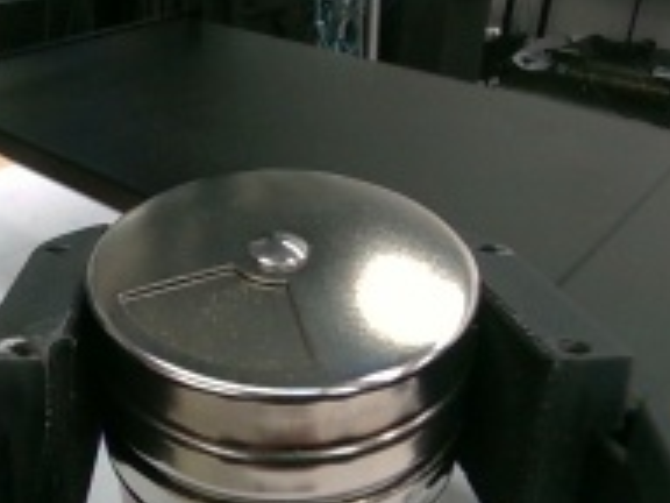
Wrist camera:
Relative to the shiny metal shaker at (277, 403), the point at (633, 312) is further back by 15 centimetres.
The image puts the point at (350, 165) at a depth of 29 centimetres.
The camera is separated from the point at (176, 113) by 33 centimetres.
